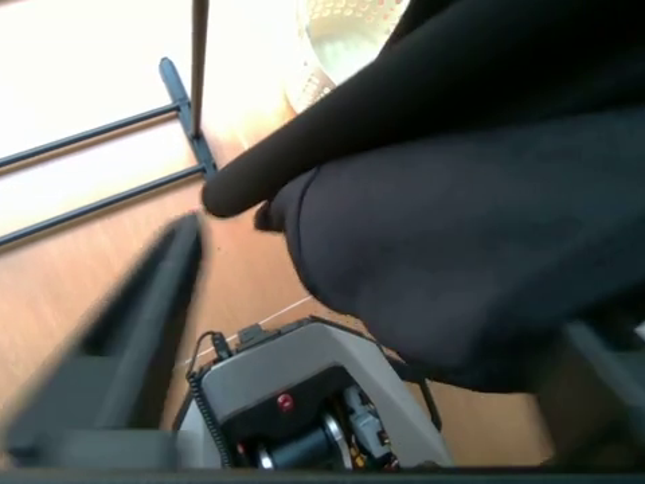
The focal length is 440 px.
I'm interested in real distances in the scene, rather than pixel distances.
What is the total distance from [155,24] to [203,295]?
68.0cm

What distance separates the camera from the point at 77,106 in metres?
1.003

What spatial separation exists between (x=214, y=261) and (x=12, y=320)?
46.6cm

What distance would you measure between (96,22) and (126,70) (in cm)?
12.7

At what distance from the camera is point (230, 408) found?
81.7 centimetres

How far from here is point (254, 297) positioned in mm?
1150

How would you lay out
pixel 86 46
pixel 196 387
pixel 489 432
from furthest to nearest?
pixel 489 432, pixel 86 46, pixel 196 387

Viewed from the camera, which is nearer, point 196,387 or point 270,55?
point 196,387

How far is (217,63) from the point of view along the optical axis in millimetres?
1125

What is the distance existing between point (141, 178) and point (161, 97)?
0.679 ft

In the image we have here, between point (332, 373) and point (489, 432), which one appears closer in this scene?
point (332, 373)

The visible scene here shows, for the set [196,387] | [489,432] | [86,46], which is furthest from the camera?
[489,432]

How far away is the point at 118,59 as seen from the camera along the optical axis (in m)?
1.034

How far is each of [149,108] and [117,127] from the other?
90 millimetres

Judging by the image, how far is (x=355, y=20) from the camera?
120.2 centimetres

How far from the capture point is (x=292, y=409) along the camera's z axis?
86.6 centimetres

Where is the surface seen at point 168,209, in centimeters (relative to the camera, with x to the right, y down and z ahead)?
(-38.0, -8.2, 107.4)

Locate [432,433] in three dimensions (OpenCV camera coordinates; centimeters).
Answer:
(24.1, 42.2, 96.5)

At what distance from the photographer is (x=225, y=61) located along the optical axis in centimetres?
113.6

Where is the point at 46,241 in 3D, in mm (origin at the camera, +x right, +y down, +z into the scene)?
(-632, -2, 981)

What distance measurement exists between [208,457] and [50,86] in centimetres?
88.2

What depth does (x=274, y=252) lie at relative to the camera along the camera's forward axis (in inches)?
45.97

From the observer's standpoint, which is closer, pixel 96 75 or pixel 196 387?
pixel 196 387
